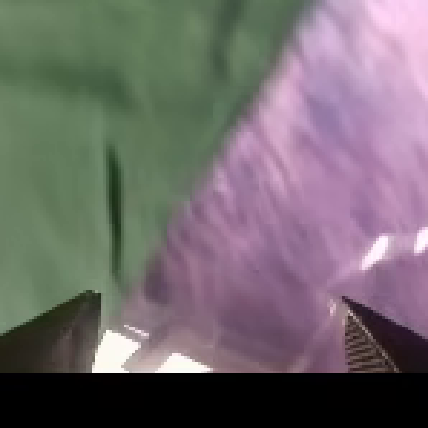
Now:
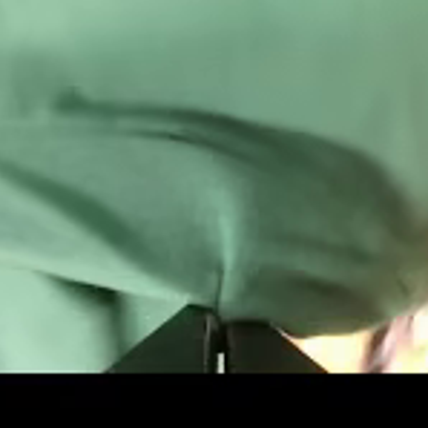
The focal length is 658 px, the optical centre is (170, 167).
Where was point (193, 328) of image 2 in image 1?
on the gripper
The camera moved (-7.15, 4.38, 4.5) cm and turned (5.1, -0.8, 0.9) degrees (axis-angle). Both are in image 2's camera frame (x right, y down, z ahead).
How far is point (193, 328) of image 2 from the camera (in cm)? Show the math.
In image 1: it moves with the camera, so can't triangulate
Depth by eye ≈ 13.5 cm
